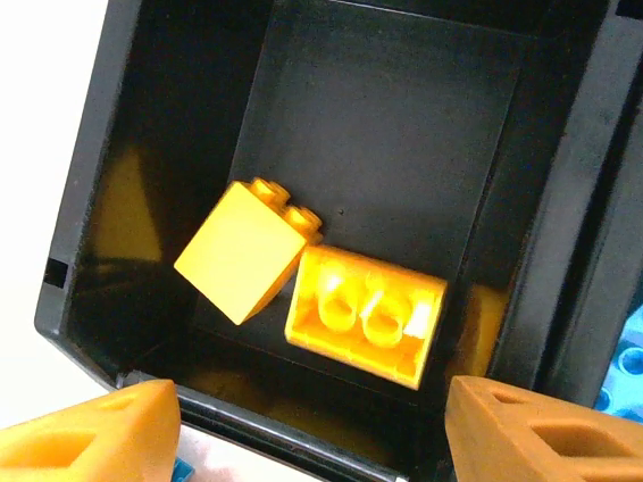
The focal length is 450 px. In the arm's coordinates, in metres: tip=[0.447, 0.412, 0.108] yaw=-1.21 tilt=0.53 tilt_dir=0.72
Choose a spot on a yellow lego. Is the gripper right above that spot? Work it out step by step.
Yellow lego: pixel (366, 313)
Where the gripper would land: (339, 355)
Gap right in the image ≈ 0.009 m
Gap up in the image ≈ 0.013 m
Image right, in the arm's axes = (cos(yaw), sin(yaw)) = (cos(-1.21), sin(-1.21)) = (0.353, -0.936)
Image up, in the arm's axes = (-sin(yaw), cos(yaw)) = (0.936, 0.353)
Move = gap right × image right + gap up × image up = 0.009 × (0.353, -0.936) + 0.013 × (0.936, 0.353) = (0.015, -0.004) m
Target = tip + move = (0.447, 0.412) + (0.015, -0.004) = (0.462, 0.408) m
Distance to move = √(0.015² + (-0.004)²) = 0.016 m
Lined up (within 0.02 m)? 0.016 < 0.02, so yes
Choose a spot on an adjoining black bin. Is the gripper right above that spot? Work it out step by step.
Adjoining black bin: pixel (441, 106)
Where the gripper would land: (339, 355)
Gap right in the image ≈ 0.035 m
Gap up in the image ≈ 0.085 m
Image right, in the arm's axes = (cos(yaw), sin(yaw)) = (cos(-1.21), sin(-1.21)) = (0.353, -0.936)
Image up, in the arm's axes = (-sin(yaw), cos(yaw)) = (0.936, 0.353)
Move = gap right × image right + gap up × image up = 0.035 × (0.353, -0.936) + 0.085 × (0.936, 0.353) = (0.092, -0.003) m
Target = tip + move = (0.447, 0.412) + (0.092, -0.003) = (0.539, 0.409) m
Distance to move = √(0.092² + (-0.003)²) = 0.092 m
Lined up (within 0.02 m)? 0.092 ≥ 0.02, so no
